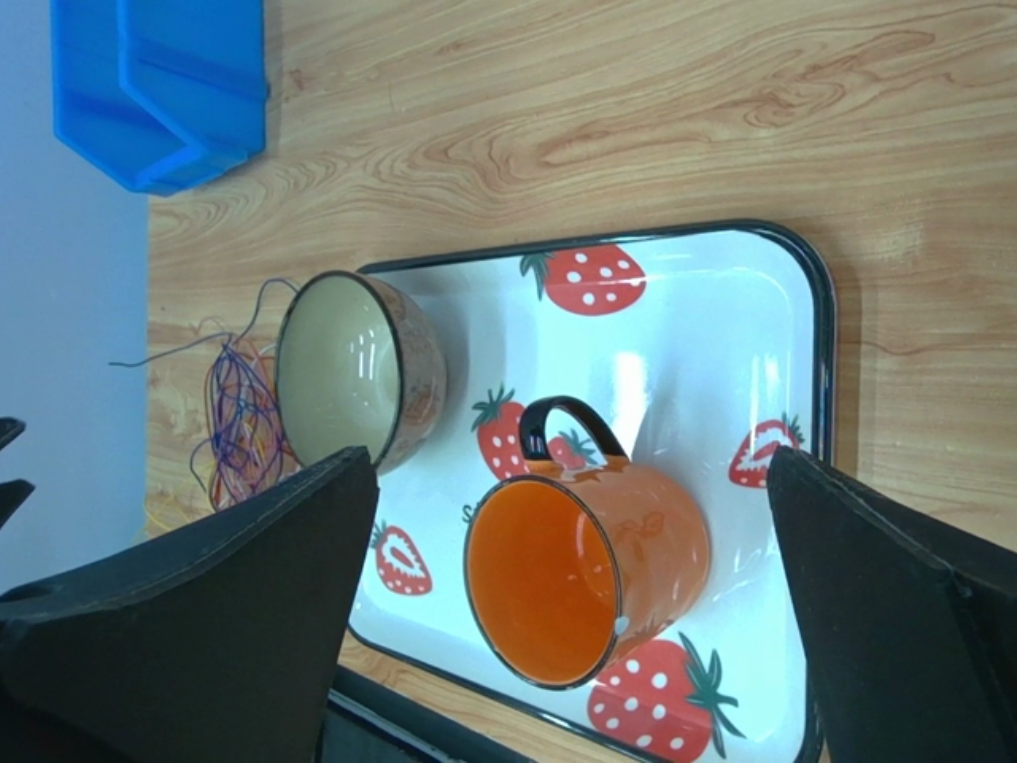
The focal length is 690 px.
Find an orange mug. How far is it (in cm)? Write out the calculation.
Position in the image: (536, 573)
Edges: (489, 644), (645, 466)
Size in the image = √((645 - 489)² + (644 - 466)²) = 237 px
Actual size ≈ 10.8 cm
Distance = focal length × actual size / size in the image = 690 × 10.8 / 237 = 31.4 cm
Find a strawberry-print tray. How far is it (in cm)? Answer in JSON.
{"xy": [668, 325], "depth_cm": 34.6}
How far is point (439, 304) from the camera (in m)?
0.449
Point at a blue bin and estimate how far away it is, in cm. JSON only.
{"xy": [156, 59], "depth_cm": 50.8}
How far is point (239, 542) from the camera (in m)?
0.090
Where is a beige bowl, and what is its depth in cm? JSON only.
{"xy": [358, 350], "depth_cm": 46.0}
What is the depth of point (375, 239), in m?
0.496
